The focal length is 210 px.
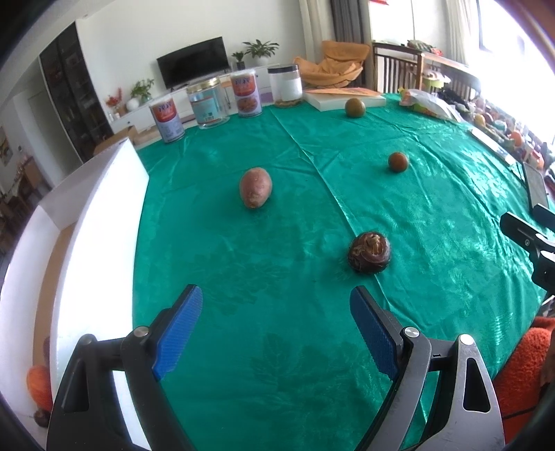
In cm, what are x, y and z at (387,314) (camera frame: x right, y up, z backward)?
(5.3, -3.9, -8.5)

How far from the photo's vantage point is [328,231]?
227 mm

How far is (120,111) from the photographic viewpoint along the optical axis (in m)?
2.06

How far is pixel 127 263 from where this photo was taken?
0.729ft

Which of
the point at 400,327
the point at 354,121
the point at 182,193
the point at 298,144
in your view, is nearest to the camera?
the point at 400,327

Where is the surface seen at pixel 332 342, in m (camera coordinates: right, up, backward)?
(0.047, -0.092, -0.153)

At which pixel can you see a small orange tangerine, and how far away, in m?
[398,161], 0.263 m

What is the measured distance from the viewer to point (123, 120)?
2.07m

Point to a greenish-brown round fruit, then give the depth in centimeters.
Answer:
(355, 108), 40.1 centimeters

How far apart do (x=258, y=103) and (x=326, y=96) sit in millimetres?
176

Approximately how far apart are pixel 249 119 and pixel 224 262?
40.7 centimetres

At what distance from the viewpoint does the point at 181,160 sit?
0.39 m

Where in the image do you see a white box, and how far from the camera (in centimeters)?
(104, 226), 19.2 centimeters

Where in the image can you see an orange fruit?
(38, 385)

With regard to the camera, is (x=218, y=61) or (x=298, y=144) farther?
(x=218, y=61)

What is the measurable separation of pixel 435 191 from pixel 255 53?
110.73 inches

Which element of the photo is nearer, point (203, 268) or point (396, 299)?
point (396, 299)

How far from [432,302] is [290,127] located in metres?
0.40

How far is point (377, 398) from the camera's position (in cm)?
11.4

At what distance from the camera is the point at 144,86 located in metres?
1.94

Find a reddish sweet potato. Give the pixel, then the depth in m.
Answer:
(256, 187), 0.243 m

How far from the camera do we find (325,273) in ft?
0.64

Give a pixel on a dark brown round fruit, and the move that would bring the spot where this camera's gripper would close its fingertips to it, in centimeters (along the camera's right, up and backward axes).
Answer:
(369, 253), offset (8.5, 1.4, -4.6)
